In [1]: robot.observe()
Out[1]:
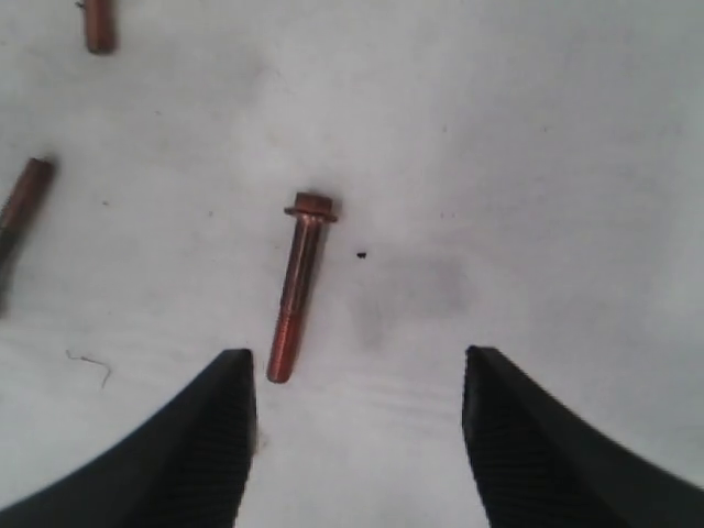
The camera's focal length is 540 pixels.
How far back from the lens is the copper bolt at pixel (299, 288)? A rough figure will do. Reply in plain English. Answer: About 21 cm.
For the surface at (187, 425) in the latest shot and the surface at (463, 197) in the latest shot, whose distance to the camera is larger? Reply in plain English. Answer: That's the surface at (463, 197) in the latest shot.
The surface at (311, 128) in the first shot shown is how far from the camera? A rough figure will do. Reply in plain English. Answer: About 21 cm.
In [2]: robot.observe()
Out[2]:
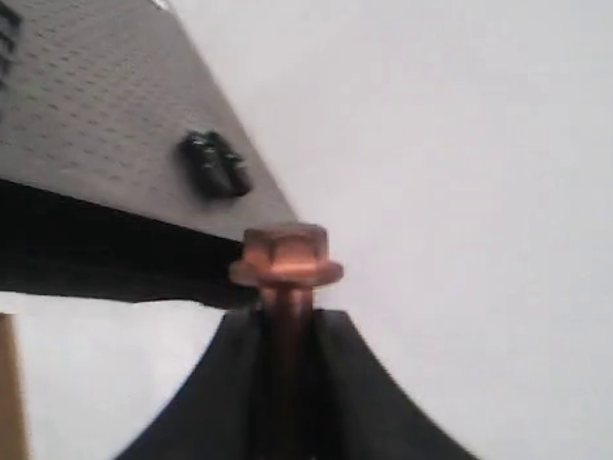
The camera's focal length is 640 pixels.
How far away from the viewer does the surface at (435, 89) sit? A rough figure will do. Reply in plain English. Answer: I'd say 84 cm.
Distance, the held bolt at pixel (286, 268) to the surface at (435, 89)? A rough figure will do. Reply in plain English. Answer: Estimated: 78 cm.
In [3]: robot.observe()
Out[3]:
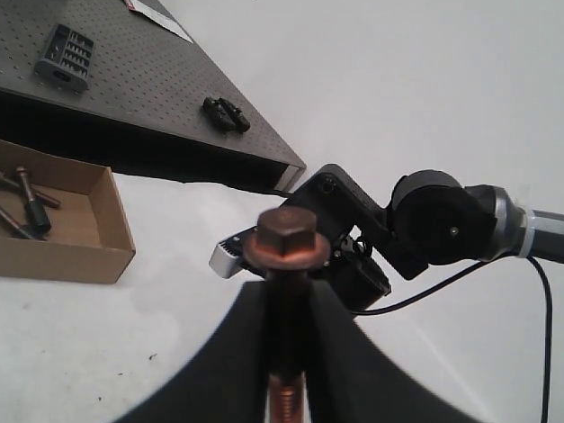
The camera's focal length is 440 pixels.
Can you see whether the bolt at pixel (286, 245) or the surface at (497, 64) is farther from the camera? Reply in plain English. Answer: It's the surface at (497, 64).
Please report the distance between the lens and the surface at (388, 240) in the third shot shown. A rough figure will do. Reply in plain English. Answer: I'd say 32 cm.
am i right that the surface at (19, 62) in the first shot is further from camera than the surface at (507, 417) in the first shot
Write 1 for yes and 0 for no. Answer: 1
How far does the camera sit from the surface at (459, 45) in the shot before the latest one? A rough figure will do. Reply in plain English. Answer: I'd estimate 83 cm.
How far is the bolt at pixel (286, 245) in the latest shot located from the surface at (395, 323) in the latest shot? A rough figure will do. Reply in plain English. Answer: About 77 cm.
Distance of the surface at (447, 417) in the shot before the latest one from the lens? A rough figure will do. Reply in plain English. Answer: Estimated at 78 cm.
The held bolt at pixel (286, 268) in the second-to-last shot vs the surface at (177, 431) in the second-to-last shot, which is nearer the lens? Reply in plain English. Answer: It's the surface at (177, 431) in the second-to-last shot.
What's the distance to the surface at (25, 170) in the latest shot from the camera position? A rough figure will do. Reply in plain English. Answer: Around 51 cm.
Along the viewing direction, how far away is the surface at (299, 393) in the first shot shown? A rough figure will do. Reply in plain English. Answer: Around 21 cm.
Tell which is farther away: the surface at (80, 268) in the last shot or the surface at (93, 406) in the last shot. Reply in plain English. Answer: the surface at (80, 268) in the last shot
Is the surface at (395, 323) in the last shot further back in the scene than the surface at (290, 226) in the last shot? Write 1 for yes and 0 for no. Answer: 1
